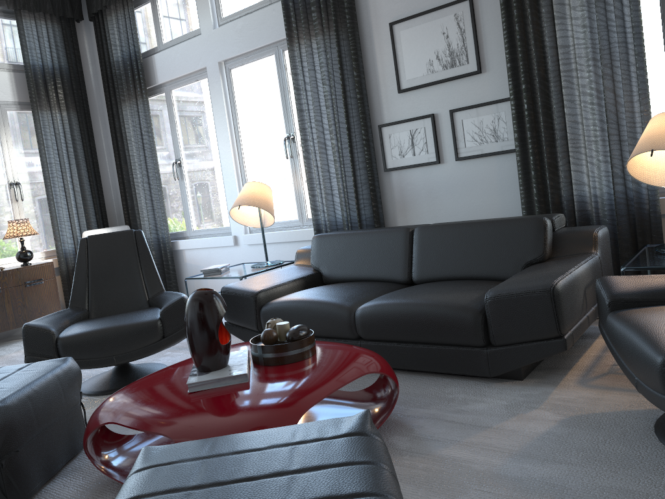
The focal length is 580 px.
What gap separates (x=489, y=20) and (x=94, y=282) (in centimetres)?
283

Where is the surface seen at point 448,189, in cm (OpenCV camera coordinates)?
(76, -24, 375)

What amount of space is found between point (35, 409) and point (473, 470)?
1490 millimetres

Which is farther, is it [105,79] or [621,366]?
[105,79]

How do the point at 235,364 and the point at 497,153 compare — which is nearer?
the point at 235,364

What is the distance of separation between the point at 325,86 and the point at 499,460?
9.72 ft

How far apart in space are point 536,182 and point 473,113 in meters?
0.61

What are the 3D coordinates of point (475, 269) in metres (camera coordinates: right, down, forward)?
(0.72, 0.22, 2.91)

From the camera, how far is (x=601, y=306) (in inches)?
80.5

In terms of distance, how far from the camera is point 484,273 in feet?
9.44

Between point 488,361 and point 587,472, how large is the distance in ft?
2.44

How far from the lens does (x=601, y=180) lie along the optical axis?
307 centimetres

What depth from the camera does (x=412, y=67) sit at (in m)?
3.77

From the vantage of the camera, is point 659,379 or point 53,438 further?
point 53,438

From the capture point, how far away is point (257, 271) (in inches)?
155

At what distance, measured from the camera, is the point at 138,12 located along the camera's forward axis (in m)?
5.50

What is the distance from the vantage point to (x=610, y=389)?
2.15 m

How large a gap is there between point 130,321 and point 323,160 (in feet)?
6.01

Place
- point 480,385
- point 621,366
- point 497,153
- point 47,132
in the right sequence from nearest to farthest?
point 621,366 < point 480,385 < point 497,153 < point 47,132

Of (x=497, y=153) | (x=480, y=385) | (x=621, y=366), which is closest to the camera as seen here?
(x=621, y=366)

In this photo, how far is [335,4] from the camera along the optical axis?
3966 mm

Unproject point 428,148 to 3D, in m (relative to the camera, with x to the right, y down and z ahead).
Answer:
(0.63, -0.51, 3.78)

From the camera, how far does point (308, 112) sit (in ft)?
13.8
